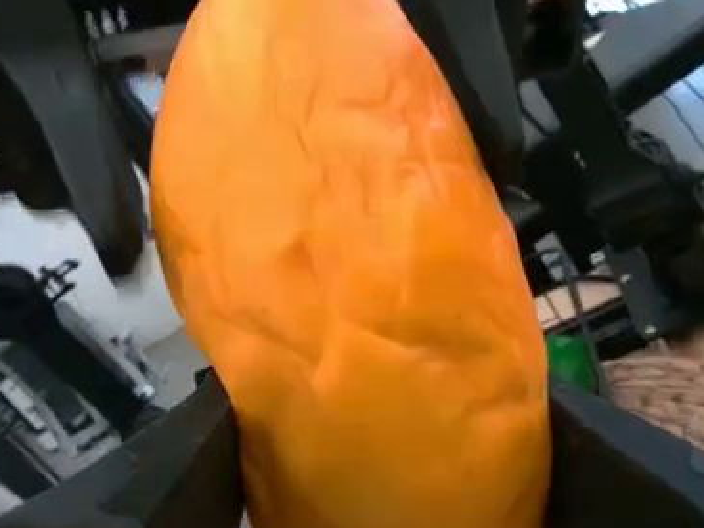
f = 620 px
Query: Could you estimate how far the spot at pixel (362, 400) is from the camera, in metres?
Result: 0.082
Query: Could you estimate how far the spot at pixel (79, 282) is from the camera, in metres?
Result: 4.550
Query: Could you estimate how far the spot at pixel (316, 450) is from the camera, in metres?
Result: 0.084
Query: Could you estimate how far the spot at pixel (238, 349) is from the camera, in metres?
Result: 0.088
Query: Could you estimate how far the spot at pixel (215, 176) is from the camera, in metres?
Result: 0.089
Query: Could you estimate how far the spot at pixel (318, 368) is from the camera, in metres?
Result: 0.083
